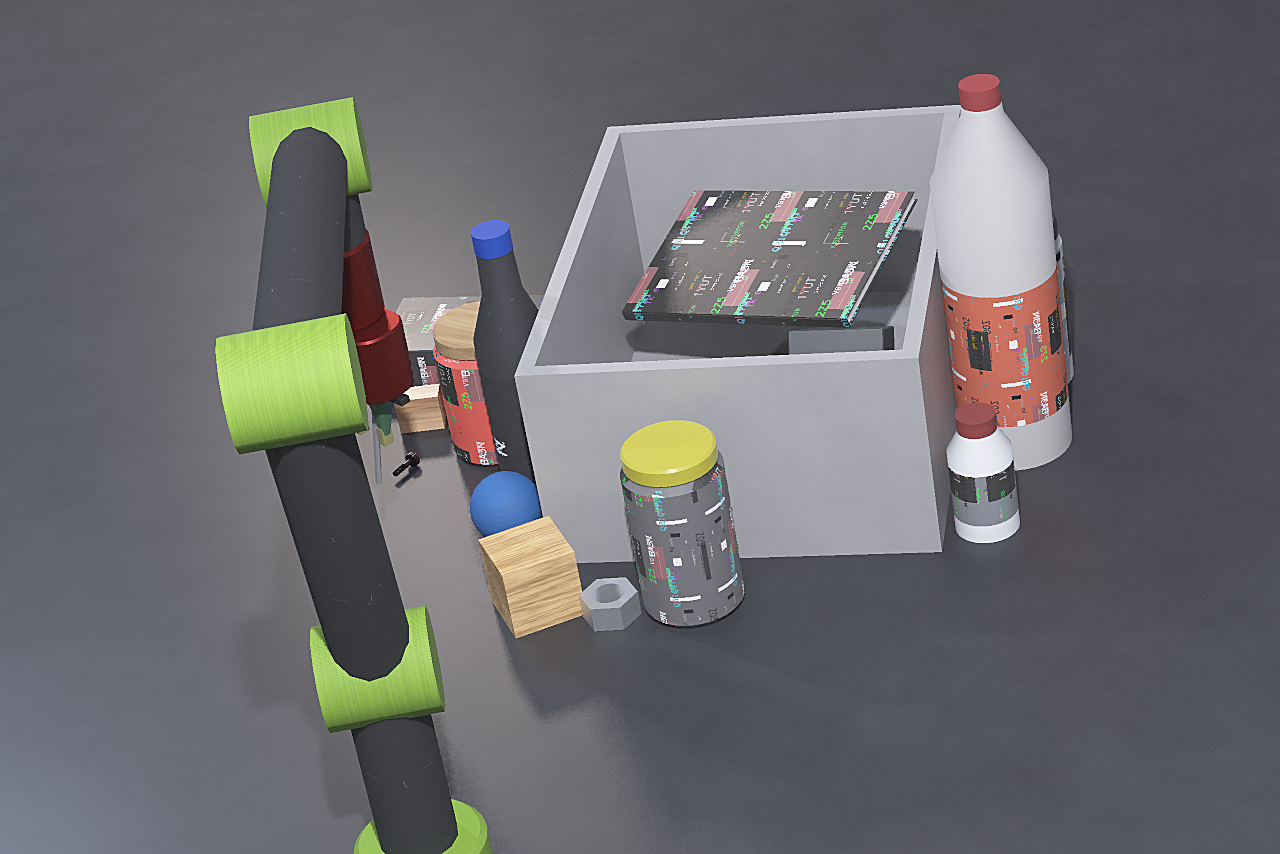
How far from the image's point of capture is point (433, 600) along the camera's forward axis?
91.03 inches

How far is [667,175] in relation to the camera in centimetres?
257.2

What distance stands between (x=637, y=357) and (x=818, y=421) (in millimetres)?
379

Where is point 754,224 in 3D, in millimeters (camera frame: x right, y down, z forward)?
(94, -166, 2479)

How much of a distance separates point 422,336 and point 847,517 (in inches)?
19.29

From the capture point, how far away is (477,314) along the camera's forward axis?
8.005 feet

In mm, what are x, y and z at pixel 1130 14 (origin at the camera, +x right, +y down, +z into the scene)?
(484, -407, 2994)

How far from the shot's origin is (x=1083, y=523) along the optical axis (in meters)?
2.267

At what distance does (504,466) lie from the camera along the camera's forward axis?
2403mm

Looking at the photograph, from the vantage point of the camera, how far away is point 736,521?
7.479 ft

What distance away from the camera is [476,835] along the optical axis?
2008 millimetres

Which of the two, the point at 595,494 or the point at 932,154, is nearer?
the point at 595,494

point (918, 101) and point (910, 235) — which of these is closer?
point (910, 235)

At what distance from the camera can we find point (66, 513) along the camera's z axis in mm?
2502

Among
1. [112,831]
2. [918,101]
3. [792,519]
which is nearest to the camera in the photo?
[112,831]

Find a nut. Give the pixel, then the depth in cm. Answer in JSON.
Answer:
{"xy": [610, 604], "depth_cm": 223.6}

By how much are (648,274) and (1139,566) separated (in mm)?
506

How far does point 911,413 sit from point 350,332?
582 millimetres
